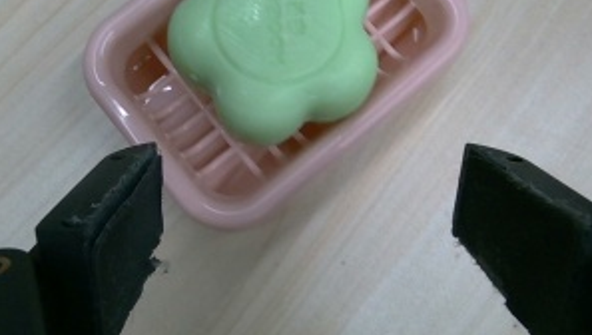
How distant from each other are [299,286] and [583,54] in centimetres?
15.6

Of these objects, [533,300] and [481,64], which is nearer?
[533,300]

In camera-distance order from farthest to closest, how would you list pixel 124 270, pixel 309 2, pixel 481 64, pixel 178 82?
1. pixel 481 64
2. pixel 178 82
3. pixel 309 2
4. pixel 124 270

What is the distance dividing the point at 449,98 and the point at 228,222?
10.7 cm

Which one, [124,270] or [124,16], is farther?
[124,16]

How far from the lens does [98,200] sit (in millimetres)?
70

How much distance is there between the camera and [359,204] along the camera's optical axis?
174 mm

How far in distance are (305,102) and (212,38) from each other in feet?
0.110

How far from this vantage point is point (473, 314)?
6.85 inches

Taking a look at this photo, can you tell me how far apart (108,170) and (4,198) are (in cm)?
11.0

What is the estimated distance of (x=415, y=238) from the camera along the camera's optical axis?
175 mm

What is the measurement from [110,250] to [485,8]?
18.3cm

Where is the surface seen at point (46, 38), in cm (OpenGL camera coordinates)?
(-10.2, 5.3, -16.8)

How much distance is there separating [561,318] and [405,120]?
11.5 centimetres

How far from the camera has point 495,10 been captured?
0.189 meters

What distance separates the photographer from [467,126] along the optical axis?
182 mm

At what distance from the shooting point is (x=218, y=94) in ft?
0.417

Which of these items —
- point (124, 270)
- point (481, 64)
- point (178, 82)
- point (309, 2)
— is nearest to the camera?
point (124, 270)

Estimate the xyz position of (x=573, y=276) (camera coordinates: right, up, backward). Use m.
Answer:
(0.043, -0.017, -0.070)

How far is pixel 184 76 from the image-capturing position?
0.447ft

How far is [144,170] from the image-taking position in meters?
0.085

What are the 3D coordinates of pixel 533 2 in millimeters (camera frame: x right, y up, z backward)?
(104, 72, -191)

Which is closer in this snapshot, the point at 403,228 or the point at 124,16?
the point at 124,16
